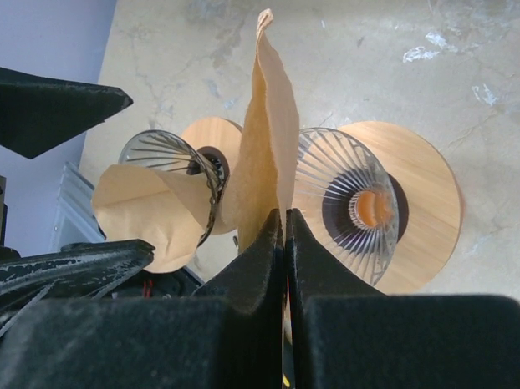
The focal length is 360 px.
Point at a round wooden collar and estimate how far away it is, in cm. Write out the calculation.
Location: (411, 159)
Endpoints: (390, 123), (427, 282)
Size in pixels = √((427 - 390)² + (282 - 123)²) = 163 px
Physical size ≈ 10.1 cm
Distance = focal length × physical size / size in pixels = 360 × 10.1 / 163 = 22.3 cm
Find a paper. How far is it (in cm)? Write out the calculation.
Location: (258, 190)
Endpoints: (243, 128), (297, 139)
Size in pixels = √((297 - 243)² + (139 - 128)²) = 55 px
Physical size ≈ 2.2 cm
Distance = focal length × physical size / size in pixels = 360 × 2.2 / 55 = 14.4 cm
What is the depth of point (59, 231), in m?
0.75
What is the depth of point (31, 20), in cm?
56.2
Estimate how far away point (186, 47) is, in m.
0.54
